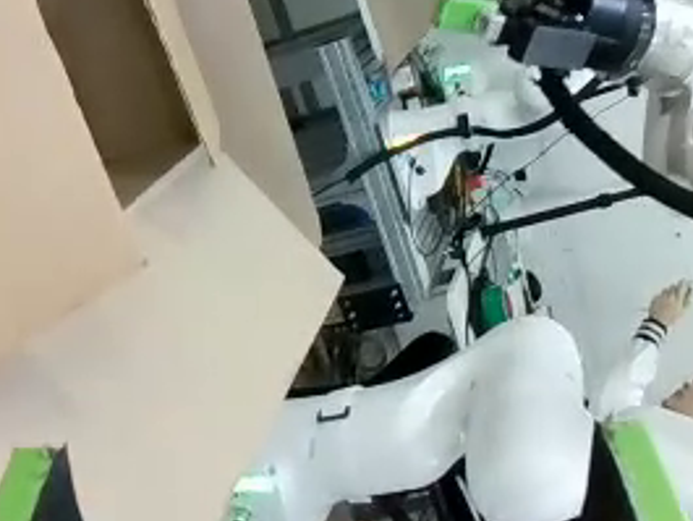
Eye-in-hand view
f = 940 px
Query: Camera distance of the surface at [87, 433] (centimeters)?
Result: Approx. 38.9 centimeters
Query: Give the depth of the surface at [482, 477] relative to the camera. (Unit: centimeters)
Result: Approx. 79.8 centimeters
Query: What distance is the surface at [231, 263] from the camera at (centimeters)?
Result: Approx. 54.7 centimeters
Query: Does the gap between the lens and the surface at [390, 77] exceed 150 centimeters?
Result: Yes
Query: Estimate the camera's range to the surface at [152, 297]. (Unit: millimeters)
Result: Approx. 473 millimeters
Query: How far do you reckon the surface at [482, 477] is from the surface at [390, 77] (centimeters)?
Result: Approx. 126.0 centimeters
